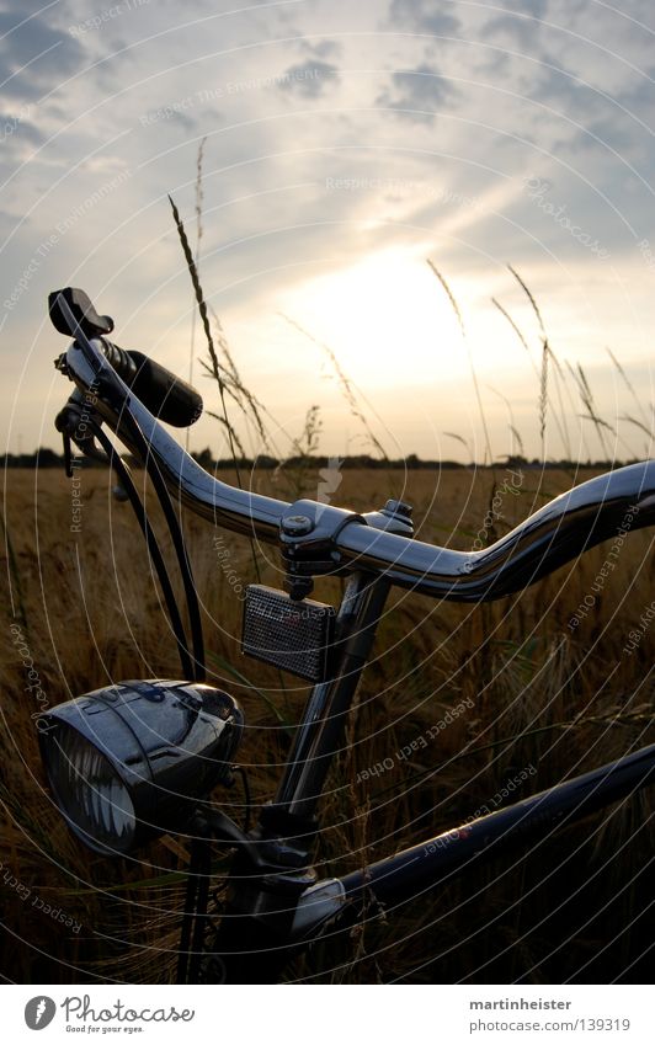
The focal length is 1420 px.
How much distance separates the camera from the handlebar grip? Roughly is fine.
91 centimetres
Camera distance of the handlebar clamp? Roughly is fine.
82 centimetres
The point at (298, 629) is how far from the camera? Roughly is fine.
82 centimetres
Estimate the true distance between the handlebar grip @ (155, 387) and the point at (298, 629). Roughly is fine.
20 centimetres
Which has more distance from the camera: the point at (495, 832) or the point at (533, 536)?
the point at (495, 832)
